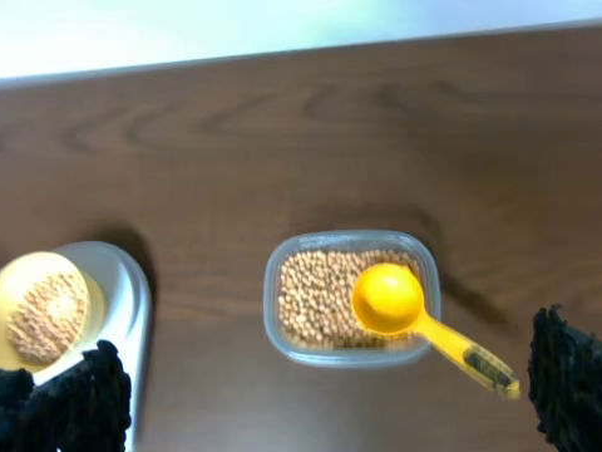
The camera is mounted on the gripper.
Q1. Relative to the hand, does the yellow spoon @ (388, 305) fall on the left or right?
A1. Going by the photo, right.

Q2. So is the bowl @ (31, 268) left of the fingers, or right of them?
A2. Left, that's it.

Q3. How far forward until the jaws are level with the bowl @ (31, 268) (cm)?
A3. The bowl @ (31, 268): 28.6 cm.

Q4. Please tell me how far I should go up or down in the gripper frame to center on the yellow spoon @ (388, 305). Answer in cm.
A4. Move the gripper 14.9 cm down.

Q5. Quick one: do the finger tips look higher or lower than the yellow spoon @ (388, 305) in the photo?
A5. The finger tips are lower in the photo.

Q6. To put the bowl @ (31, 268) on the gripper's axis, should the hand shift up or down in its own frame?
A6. Shift down.

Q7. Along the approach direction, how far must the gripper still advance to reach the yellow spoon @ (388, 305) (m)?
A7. Around 0.233 m to go.

